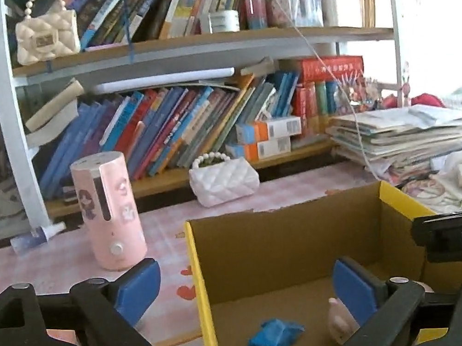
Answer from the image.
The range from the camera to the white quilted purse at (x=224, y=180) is 66.2cm.
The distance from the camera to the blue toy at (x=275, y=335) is 30.8cm.
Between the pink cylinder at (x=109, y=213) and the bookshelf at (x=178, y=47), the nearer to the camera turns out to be the pink cylinder.
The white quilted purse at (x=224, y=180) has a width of 13.0cm.
